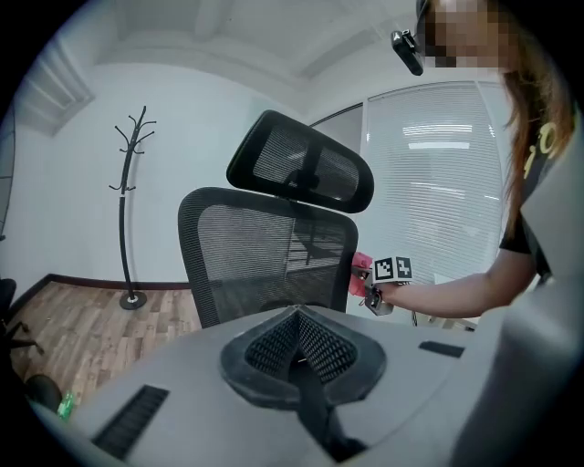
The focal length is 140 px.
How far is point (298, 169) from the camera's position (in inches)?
11.61

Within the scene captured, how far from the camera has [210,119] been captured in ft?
3.391

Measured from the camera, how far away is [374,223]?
1.026 metres

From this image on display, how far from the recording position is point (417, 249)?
2.526ft

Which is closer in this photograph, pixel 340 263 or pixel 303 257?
pixel 303 257

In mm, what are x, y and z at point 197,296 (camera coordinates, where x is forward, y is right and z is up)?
(241, -201, -128)

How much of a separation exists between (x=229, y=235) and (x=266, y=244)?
0.094 metres

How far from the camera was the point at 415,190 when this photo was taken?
0.776 m

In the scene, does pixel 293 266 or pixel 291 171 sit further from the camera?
pixel 293 266

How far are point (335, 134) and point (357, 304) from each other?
1.843 m

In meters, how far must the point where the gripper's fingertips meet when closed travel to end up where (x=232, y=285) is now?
0.242

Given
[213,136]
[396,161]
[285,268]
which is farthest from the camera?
[213,136]

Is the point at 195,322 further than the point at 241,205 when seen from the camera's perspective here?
Yes

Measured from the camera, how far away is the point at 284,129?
0.222 metres

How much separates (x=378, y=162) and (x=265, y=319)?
1350 millimetres

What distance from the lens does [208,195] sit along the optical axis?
0.860 feet

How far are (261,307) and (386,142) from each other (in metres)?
1.439

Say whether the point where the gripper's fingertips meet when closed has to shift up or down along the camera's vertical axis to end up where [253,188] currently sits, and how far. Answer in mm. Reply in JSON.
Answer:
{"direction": "up", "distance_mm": 148}

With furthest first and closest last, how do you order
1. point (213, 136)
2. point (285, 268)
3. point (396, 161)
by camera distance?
point (213, 136)
point (396, 161)
point (285, 268)

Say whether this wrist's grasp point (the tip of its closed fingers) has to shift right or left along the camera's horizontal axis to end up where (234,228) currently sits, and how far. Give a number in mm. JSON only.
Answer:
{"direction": "left", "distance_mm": 142}

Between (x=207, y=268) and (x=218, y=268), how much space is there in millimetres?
24

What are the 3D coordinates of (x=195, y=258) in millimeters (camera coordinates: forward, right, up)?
(249, -203, -47)

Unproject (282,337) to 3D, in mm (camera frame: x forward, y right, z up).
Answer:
(82, -7, -70)

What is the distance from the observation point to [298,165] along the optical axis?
0.291 m

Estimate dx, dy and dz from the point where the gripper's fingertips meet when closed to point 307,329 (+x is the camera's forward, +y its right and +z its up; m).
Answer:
(-0.023, 0.002, -0.014)

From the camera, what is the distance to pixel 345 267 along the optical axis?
469mm

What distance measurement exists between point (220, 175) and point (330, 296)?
1468 mm
